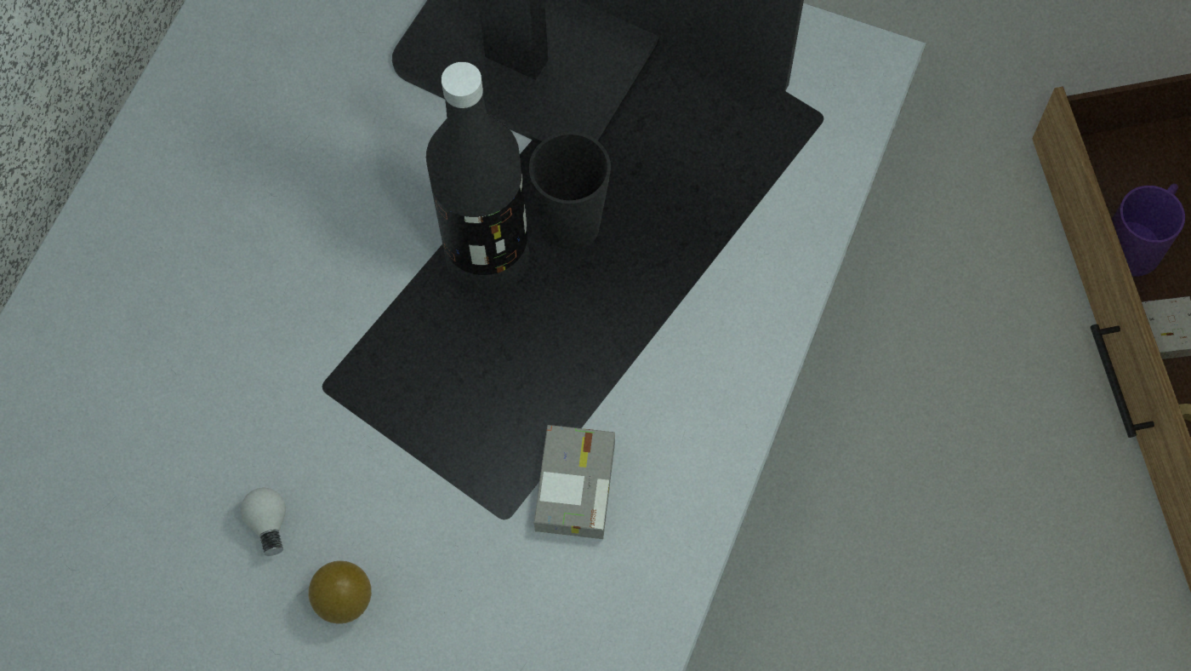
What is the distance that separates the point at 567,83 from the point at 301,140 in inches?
10.06

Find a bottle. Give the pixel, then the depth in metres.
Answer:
[477, 188], 1.376 metres

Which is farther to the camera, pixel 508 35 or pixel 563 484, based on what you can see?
pixel 508 35

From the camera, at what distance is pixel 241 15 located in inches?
65.90

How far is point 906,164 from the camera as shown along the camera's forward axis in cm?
237.7

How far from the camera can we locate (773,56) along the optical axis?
1.45 meters

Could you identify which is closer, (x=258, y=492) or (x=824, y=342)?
(x=258, y=492)

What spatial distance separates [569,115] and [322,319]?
0.987ft

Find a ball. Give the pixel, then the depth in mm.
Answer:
(339,592), 1391 mm

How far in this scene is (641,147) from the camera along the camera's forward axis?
161.1 cm

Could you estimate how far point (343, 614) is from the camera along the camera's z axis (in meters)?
1.40

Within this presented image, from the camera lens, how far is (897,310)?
228.9 cm

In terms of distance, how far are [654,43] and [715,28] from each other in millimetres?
199

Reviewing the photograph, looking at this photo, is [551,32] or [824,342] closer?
[551,32]

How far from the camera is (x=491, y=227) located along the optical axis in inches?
56.53

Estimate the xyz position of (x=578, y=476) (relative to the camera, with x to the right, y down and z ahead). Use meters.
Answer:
(-0.014, 0.119, 1.453)

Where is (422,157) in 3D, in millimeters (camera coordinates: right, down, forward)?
(-162, -166, 1609)

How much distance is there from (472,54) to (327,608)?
1.826 ft

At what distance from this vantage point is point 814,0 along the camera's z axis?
2.49m
